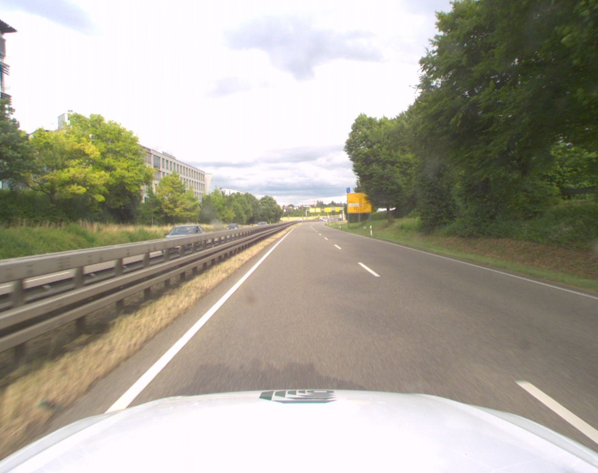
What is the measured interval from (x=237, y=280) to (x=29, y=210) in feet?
108

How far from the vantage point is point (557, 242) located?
61.4 feet

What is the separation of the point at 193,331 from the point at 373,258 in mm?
12217

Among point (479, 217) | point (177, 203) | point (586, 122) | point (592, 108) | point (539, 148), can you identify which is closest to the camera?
point (592, 108)

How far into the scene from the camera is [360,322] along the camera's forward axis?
6.79 m

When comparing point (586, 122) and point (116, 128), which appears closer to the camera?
point (586, 122)

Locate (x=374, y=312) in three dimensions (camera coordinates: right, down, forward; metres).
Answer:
(1.23, 1.22, 7.56)

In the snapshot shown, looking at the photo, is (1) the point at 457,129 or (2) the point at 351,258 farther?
(1) the point at 457,129

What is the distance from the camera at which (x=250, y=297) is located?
910cm

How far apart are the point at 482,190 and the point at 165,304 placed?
22.4m

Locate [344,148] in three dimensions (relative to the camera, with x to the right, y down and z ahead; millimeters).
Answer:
(5523, -10731, 55726)

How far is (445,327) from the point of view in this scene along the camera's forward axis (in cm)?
635

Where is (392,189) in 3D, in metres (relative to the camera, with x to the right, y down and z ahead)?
(10.41, -5.25, 50.69)

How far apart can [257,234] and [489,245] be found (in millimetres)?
13451

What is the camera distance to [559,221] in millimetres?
19978

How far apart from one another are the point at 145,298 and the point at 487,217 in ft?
70.7

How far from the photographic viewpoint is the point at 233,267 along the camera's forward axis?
14301 millimetres

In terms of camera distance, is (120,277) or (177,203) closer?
(120,277)

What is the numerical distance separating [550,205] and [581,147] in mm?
6547

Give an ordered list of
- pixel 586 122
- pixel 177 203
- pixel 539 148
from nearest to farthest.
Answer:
pixel 586 122 < pixel 539 148 < pixel 177 203

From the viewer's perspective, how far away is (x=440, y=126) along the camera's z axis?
28.9 metres

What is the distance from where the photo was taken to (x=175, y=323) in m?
6.94

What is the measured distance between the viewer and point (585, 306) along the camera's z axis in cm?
786
